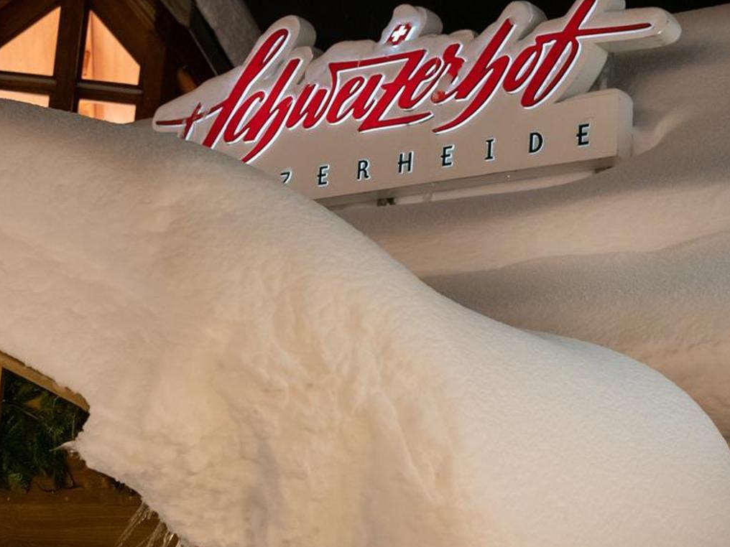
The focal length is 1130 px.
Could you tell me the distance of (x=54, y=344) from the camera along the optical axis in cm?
299

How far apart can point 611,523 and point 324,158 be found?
4243 millimetres

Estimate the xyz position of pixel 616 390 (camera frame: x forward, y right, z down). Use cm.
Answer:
(294, 65, 30)

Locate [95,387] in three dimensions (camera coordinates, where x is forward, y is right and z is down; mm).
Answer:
(2837, -682, 290)

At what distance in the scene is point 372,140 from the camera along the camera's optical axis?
6.41 meters

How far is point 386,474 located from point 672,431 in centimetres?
92

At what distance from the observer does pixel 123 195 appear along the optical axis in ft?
9.68

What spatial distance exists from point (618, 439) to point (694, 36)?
3852 millimetres

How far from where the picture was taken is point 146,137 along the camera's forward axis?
3.13 metres

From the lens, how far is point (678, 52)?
5962 mm

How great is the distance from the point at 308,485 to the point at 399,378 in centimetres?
32

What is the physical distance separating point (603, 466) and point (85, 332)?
4.43 feet

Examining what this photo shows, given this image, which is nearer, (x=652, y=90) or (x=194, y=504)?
(x=194, y=504)

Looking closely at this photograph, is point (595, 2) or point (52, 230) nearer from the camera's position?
point (52, 230)

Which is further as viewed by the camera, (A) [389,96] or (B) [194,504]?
(A) [389,96]

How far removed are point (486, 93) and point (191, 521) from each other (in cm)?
386

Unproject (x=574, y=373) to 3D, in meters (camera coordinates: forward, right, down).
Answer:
(2.87, 0.53, 0.25)

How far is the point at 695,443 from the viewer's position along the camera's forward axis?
2.97m

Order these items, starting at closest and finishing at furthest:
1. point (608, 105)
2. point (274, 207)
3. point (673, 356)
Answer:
point (274, 207) → point (673, 356) → point (608, 105)

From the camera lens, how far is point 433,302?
264 cm

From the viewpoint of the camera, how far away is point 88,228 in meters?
2.96

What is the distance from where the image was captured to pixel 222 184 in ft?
9.50

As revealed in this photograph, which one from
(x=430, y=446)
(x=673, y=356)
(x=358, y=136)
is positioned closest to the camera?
(x=430, y=446)
